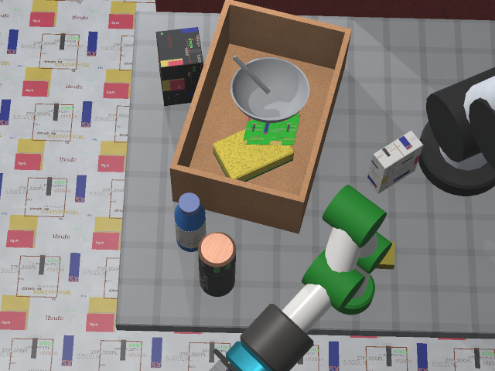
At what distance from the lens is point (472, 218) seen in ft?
6.23

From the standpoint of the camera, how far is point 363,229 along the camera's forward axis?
1441 millimetres

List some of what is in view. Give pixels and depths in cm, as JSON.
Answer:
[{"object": "can", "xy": [216, 263], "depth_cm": 171.8}, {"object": "box", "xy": [394, 161], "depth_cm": 183.3}]

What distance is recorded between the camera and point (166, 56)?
73.37 inches

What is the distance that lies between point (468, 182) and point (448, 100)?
0.18 m

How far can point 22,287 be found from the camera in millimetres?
2676

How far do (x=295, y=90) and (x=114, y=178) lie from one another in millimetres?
960

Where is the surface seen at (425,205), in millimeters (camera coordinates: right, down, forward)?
(273, 31, 1906)

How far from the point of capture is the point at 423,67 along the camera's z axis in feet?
6.58

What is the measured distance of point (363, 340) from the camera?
103.98 inches

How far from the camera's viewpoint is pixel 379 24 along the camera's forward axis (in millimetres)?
2039

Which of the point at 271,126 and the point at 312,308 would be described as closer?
the point at 312,308

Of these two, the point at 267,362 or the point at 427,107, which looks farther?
the point at 427,107

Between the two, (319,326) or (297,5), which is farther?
(297,5)

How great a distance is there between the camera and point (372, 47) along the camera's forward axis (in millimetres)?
2020

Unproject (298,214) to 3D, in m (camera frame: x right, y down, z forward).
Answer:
(0.075, 0.042, 1.817)

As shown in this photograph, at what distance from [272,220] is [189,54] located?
0.918ft

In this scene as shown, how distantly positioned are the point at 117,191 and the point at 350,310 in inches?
42.25
